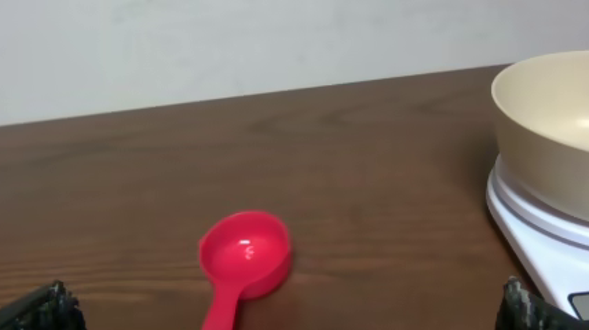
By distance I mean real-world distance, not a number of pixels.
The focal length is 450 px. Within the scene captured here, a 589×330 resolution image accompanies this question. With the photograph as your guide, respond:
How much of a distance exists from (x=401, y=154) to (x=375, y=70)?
20.6 centimetres

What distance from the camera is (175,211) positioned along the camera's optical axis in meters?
0.40

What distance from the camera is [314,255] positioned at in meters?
0.34

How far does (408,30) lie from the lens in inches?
22.83

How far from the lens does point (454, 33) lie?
0.58 meters

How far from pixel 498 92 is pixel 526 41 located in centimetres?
33.8

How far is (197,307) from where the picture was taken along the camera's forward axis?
1.002 feet

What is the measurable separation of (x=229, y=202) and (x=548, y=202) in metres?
0.25

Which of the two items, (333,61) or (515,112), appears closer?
(515,112)

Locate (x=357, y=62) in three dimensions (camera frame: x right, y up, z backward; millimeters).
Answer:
(84, 138, -599)

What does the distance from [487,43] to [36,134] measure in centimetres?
60.9

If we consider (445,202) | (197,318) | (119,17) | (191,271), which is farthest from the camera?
(119,17)

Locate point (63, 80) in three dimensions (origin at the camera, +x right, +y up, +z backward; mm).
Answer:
(-308, 113, -591)

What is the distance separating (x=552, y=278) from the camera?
0.27 meters

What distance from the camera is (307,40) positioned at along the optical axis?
579 millimetres

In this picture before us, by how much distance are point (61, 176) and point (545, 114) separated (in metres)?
0.47

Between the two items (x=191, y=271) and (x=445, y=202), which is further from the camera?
(x=445, y=202)

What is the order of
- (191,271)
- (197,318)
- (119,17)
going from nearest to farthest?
(197,318), (191,271), (119,17)

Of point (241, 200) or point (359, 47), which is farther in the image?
point (359, 47)

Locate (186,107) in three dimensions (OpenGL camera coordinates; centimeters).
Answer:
(-14.4, 7.6, -59.5)

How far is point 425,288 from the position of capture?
0.30 m

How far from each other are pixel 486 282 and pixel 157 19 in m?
0.47

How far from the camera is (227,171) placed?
449 mm
